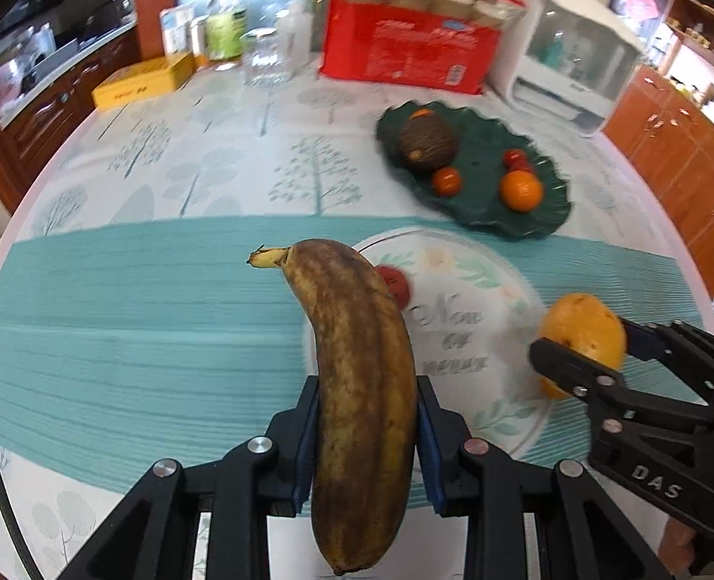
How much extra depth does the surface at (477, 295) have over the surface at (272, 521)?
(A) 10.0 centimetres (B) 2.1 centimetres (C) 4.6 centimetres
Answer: (A) 10.0 centimetres
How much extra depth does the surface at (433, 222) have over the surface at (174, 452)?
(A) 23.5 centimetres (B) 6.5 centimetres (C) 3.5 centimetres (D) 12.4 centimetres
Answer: (D) 12.4 centimetres
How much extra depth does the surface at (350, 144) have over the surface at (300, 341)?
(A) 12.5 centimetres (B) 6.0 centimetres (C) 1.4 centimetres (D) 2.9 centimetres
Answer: (A) 12.5 centimetres
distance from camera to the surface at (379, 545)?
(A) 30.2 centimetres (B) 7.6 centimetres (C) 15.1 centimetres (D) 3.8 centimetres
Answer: (B) 7.6 centimetres
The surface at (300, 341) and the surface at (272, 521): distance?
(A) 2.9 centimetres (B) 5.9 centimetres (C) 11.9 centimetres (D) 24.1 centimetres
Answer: (C) 11.9 centimetres
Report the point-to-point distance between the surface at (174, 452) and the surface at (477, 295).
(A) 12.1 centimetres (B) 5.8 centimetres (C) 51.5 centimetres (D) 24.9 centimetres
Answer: (D) 24.9 centimetres
